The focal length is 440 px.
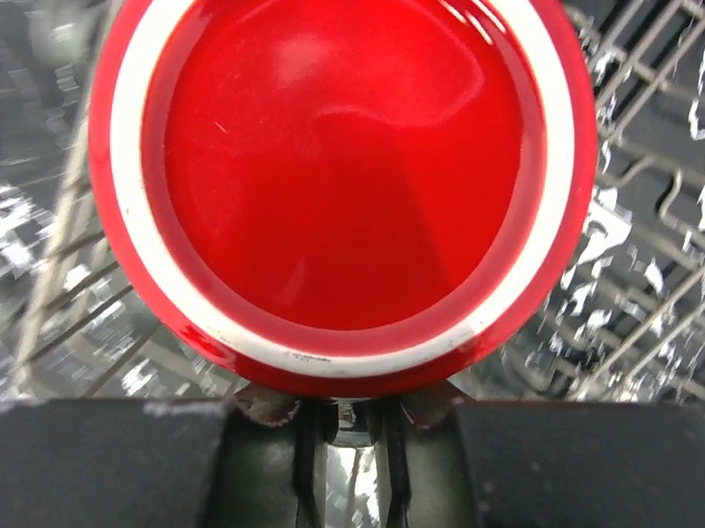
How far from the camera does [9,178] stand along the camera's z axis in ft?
0.828

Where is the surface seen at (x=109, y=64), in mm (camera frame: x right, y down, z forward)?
(-38, -31, 68)

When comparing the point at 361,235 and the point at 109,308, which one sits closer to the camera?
the point at 361,235

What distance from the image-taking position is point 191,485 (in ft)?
0.103

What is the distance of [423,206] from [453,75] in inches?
0.88

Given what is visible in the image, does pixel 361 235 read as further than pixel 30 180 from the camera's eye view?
No

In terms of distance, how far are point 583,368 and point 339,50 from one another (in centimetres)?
26.2

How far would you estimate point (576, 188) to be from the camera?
71 millimetres

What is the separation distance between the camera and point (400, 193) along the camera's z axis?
76 millimetres

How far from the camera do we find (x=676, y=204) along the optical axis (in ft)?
0.729

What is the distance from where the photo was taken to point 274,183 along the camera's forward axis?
76 millimetres

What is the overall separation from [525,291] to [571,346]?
0.722 ft

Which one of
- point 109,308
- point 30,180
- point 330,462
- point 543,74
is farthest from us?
point 330,462

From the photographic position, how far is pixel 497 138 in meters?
0.074

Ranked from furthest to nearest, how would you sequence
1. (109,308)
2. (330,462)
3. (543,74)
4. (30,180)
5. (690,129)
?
(330,462), (109,308), (30,180), (690,129), (543,74)

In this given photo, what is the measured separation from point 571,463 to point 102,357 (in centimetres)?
33.2

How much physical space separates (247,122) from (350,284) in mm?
33

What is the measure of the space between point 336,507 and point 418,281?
32.5 cm

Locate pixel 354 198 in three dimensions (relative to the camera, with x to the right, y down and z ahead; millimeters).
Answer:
(0, -12, 76)

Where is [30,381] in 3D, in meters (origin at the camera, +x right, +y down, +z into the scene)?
(-0.235, 0.085, 0.314)

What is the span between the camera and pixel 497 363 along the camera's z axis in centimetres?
27.0

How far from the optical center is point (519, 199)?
0.073m

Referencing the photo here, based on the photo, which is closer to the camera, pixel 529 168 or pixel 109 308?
pixel 529 168
